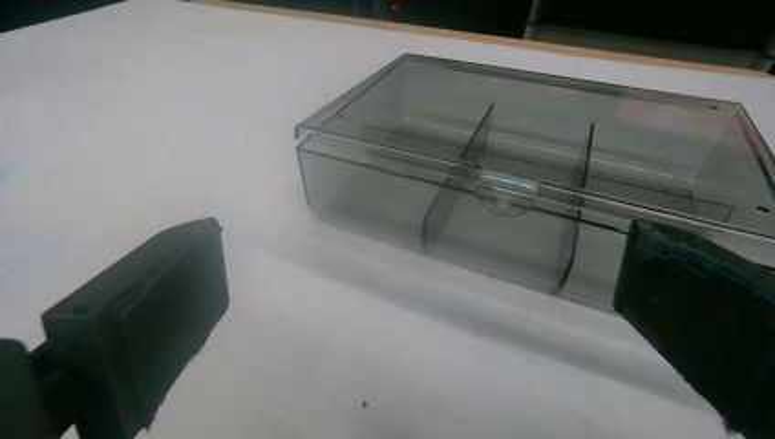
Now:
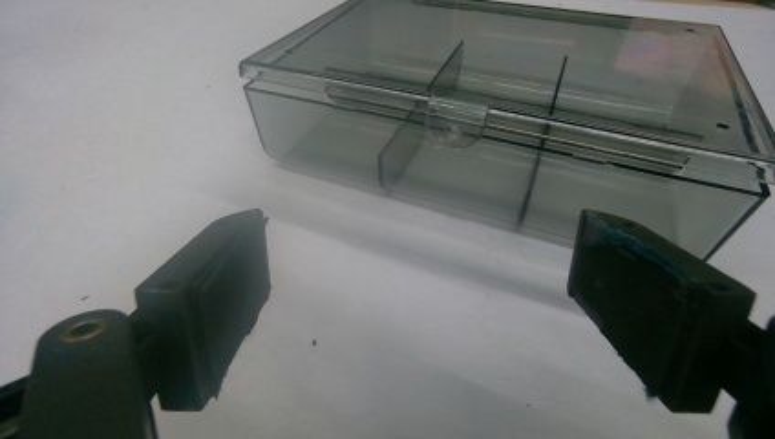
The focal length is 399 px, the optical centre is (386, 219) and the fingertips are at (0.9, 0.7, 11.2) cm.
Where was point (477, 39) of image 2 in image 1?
[507, 103]
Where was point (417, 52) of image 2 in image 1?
[447, 110]
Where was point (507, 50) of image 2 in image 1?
[535, 114]
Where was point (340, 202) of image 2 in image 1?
[380, 258]
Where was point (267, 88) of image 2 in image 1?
[315, 149]
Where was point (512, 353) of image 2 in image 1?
[562, 422]
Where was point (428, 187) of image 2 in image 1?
[468, 248]
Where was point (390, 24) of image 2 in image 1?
[422, 86]
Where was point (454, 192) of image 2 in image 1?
[494, 255]
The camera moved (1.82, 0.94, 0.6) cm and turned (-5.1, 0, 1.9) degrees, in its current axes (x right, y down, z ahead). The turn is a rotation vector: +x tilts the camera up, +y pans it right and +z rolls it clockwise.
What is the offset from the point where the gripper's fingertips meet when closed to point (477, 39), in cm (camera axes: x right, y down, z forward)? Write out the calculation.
Same point in image 1: (507, 103)
Lens distortion: small
Corrected for the turn = (507, 103) rotated by (5.1, 0, -1.9) degrees = (506, 59)
Parallax in x = 506 - 477 = 29 px
Pixels from centre = 506 - 386 = 120 px
Depth = (focal length * move right - pixels from centre * move ahead) / parallax = (399 * 1.82 - 120 * 0.6) / 29 = (726.18 - 72) / 29 = 654.18 / 29 = 22.6 cm
Right of the camera = (x - centre x) * depth / focal length = (477 - 386) * 22.6 / 399 = 5.2 cm
Down from the camera = (y - centre y) * depth / focal length = (39 - 219) * 22.6 / 399 = -10.2 cm
Offset = (right, down, depth) - fingertips = (5.2, -10.2, 22.6) - (0.9, 0.7, 11.2) = (4.3, -10.9, 11.4) cm
Between the fingers? no
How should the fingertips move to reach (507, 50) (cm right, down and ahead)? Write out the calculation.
Same point in image 1: (535, 114)
Lens distortion: small
Corrected for the turn = (535, 114) rotated by (5.1, 0, -1.9) degrees = (535, 70)
Parallax in x = 535 - 507 = 28 px
Pixels from centre = 535 - 386 = 149 px
Depth = (focal length * move right - pixels from centre * move ahead) / parallax = (399 * 1.82 - 149 * 0.6) / 28 = (726.18 - 89.4) / 28 = 636.78 / 28 = 22.7 cm
Right of the camera = (x - centre x) * depth / focal length = (507 - 386) * 22.7 / 399 = 6.9 cm
Down from the camera = (y - centre y) * depth / focal length = (50 - 219) * 22.7 / 399 = -9.6 cm
Offset = (right, down, depth) - fingertips = (6.9, -9.6, 22.7) - (0.9, 0.7, 11.2) = (6.0, -10.3, 11.5) cm
Between the fingers? no
